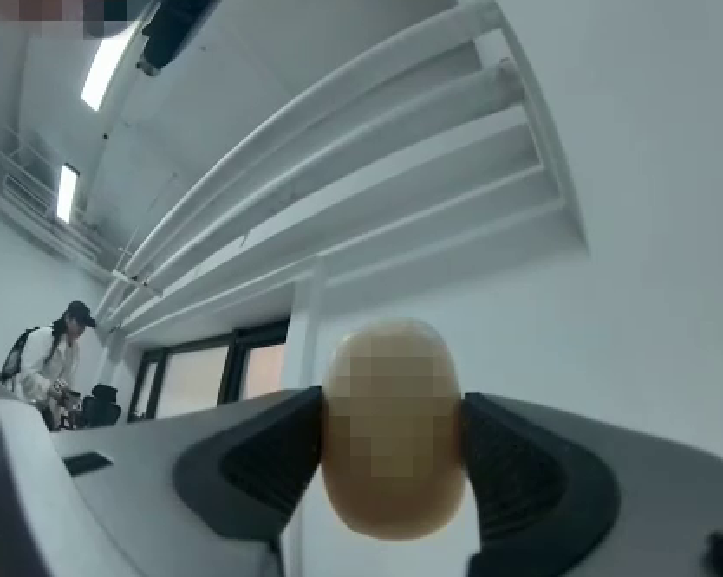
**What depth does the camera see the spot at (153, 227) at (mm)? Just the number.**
3279

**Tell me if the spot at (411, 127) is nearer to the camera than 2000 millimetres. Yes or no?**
Yes.

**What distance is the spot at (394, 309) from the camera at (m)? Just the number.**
0.844

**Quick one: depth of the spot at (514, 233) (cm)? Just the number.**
69.3

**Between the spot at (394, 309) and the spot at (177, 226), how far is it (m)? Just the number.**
1.156

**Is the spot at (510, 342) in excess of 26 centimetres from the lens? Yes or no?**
Yes.

